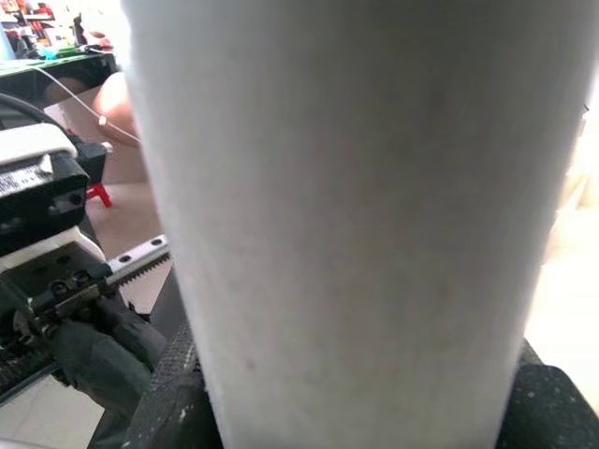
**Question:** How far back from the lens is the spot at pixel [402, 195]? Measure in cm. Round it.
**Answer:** About 5 centimetres.

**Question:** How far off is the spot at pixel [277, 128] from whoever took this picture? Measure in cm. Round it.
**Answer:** 4 centimetres or so.

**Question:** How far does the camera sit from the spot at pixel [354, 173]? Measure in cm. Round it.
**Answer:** I'd estimate 5 centimetres.

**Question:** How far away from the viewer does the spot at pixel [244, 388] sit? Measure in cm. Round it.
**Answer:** Around 6 centimetres.

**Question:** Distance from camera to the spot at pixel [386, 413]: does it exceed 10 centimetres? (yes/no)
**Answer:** no

